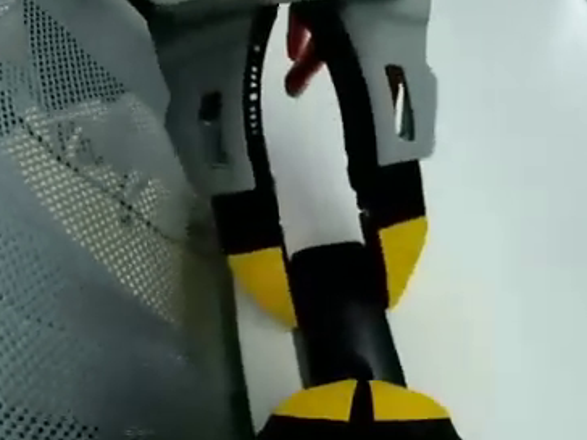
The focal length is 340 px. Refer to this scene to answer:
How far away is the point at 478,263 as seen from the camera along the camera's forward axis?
0.513 feet

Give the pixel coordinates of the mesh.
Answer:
(20,284)

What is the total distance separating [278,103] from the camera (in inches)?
9.58

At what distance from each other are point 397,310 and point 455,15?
0.348 m

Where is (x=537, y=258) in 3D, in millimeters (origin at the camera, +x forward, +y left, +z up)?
(151, -132, -22)

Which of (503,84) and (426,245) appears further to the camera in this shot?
(503,84)

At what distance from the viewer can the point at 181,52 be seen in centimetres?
9.1

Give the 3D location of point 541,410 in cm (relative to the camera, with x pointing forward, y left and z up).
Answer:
(11.0, -11.1, -9.2)

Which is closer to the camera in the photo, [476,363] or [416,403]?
[416,403]

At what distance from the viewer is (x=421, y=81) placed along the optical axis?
9.9 cm

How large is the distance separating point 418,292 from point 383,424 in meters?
0.092

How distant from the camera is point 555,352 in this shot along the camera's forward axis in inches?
4.83

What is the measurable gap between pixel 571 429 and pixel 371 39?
192 mm

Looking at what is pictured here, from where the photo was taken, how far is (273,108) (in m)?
0.241

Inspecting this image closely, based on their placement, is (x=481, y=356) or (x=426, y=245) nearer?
(x=481, y=356)

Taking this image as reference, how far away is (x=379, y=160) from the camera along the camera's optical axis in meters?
0.112

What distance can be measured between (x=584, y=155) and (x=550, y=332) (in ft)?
0.488

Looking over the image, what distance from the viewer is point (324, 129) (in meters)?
0.222
